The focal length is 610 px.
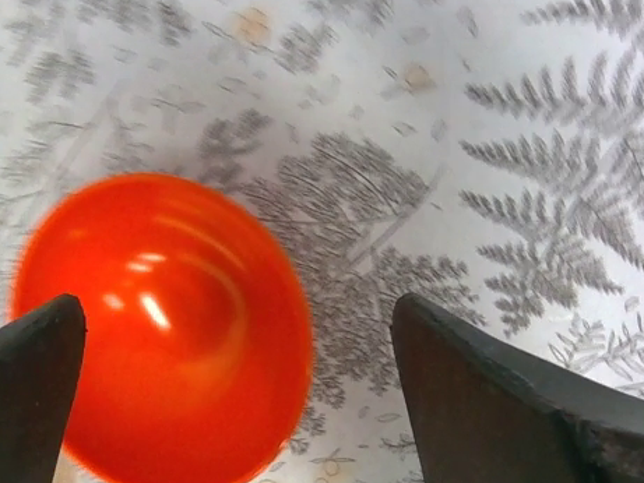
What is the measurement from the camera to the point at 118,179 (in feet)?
0.63

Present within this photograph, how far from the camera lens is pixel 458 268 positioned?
0.23 metres

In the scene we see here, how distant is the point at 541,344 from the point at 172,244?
0.450 feet

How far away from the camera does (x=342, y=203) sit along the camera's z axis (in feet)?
0.77

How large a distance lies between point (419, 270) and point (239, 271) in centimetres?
6.9

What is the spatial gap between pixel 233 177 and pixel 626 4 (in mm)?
148

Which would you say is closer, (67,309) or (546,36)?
(67,309)

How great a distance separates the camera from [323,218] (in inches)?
9.36

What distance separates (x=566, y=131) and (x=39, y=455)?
19.1 centimetres

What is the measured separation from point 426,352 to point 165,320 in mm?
125

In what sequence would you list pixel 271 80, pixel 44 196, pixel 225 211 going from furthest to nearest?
pixel 44 196, pixel 271 80, pixel 225 211

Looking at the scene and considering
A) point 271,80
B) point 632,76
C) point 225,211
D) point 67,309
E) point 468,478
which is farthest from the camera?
point 271,80

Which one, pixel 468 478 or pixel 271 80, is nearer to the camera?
pixel 468 478

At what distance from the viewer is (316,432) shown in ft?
0.82

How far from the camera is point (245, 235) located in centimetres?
19.0

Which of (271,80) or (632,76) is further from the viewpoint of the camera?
(271,80)

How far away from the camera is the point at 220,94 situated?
0.24m

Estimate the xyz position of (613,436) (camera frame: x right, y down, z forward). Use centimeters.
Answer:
(3.0, 2.0, 6.8)

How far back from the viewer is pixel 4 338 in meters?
0.10

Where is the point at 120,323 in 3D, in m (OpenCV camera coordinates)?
(-0.077, 0.031, 0.223)

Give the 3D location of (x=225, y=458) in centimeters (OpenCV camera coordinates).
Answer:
(-3.3, 7.4, 20.3)

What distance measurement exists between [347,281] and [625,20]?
0.13m

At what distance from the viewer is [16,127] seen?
0.851 ft
